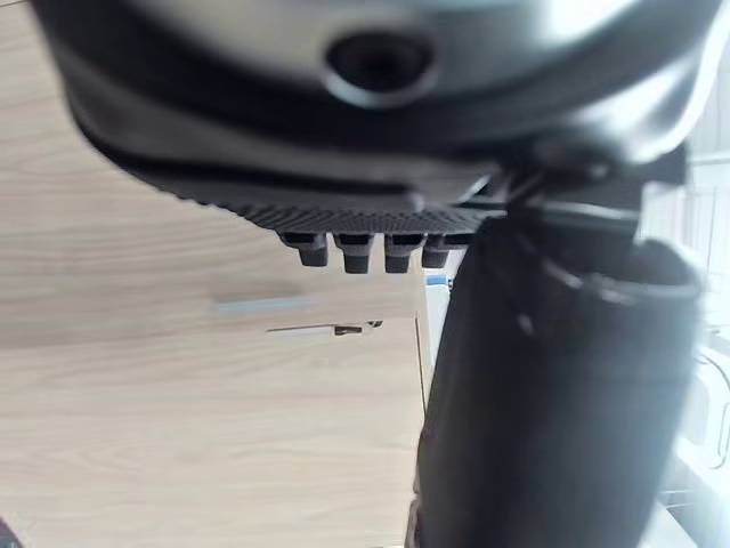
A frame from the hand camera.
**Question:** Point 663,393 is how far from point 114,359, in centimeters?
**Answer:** 62.9

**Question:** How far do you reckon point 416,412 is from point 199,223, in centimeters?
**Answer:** 40.2

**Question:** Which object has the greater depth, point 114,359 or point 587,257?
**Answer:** point 114,359

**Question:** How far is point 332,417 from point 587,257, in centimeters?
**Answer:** 50.8

